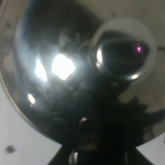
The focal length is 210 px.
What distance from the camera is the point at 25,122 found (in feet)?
0.830

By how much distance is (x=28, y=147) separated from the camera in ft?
0.305

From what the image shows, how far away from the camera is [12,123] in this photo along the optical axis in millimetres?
251

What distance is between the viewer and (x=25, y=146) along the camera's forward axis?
3.69 inches

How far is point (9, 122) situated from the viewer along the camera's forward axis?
251mm

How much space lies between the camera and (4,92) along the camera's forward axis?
0.250m

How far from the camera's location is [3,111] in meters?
0.250

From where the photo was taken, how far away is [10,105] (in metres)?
0.251
